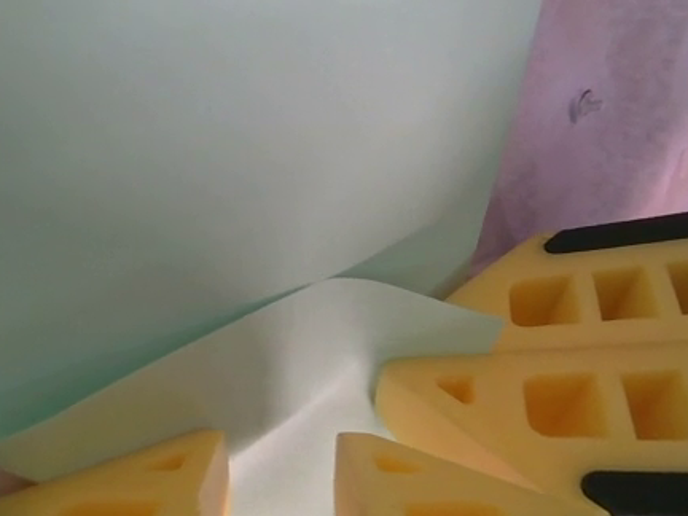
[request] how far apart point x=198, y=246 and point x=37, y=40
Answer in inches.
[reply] 1.3
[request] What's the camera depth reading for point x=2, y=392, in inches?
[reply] 2.6
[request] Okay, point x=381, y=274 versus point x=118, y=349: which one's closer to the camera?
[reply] point x=118, y=349
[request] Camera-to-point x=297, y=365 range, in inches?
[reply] 3.8
